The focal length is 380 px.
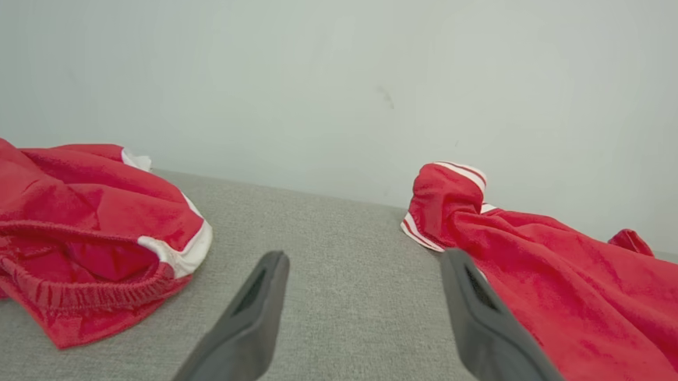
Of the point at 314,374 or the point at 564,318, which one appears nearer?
the point at 314,374

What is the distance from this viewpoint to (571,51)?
55.0 cm

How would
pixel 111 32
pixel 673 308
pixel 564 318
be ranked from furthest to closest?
1. pixel 111 32
2. pixel 673 308
3. pixel 564 318

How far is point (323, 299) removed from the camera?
24.7 cm

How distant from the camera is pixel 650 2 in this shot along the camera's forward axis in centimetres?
52.7

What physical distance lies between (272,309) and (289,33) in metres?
0.50

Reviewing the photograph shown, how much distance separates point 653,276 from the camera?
329 millimetres

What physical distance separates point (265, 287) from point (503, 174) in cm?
61.5

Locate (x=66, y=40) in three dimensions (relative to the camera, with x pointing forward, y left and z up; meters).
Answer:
(0.516, 0.350, 0.192)

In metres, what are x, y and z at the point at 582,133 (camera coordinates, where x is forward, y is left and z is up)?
(0.602, -0.391, 0.092)

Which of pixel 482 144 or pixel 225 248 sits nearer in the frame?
pixel 225 248

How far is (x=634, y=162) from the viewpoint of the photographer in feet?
2.06

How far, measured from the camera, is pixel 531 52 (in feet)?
1.80

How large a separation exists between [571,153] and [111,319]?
668 millimetres

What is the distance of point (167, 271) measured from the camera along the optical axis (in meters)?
0.20

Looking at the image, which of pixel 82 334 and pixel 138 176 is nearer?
pixel 82 334

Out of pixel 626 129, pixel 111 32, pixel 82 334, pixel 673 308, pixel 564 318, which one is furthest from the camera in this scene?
pixel 626 129

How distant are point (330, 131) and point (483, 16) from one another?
0.26 meters

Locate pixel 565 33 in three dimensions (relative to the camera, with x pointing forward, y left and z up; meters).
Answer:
(0.539, -0.318, 0.221)

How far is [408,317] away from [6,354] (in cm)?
21.8

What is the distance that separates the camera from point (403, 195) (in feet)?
2.08

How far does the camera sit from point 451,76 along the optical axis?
0.56 m

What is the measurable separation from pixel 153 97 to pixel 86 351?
43.9cm
